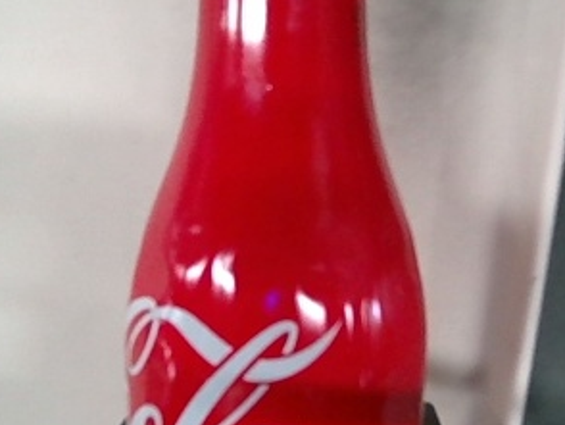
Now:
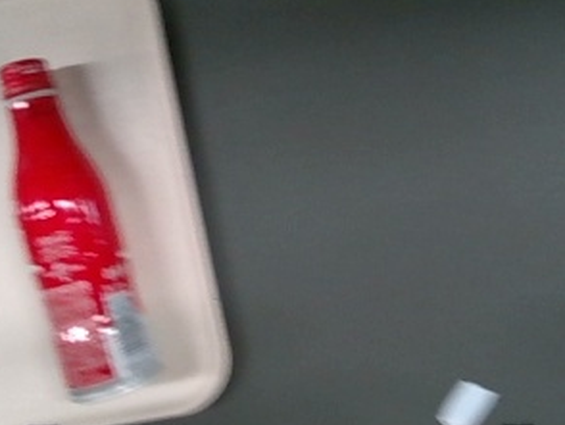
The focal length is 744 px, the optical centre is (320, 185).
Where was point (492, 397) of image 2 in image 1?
out of view
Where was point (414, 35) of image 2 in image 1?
out of view
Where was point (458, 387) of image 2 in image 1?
out of view
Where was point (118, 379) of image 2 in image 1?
out of view
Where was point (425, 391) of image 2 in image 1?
out of view
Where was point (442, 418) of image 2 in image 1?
out of view
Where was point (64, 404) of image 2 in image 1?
out of view
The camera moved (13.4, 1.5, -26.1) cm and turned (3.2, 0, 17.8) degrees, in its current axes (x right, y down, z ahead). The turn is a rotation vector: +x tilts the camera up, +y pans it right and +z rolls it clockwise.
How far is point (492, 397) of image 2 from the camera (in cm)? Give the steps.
In image 1: out of view, so can't triangulate
Depth ≈ 43.5 cm
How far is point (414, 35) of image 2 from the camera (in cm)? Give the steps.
In image 1: out of view, so can't triangulate
Depth ≈ 42.8 cm
